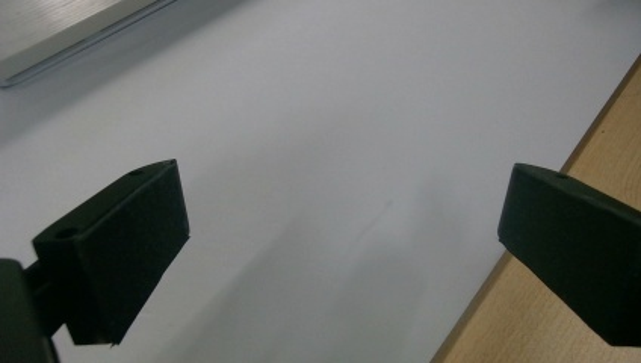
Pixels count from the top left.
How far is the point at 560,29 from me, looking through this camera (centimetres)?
19.4 centimetres.
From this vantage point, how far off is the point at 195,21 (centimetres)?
21.3 centimetres.
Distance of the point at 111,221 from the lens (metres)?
0.062 metres.
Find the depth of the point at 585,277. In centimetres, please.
6.9 centimetres.
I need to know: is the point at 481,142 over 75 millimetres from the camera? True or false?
True.
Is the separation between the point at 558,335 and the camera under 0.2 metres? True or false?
True.
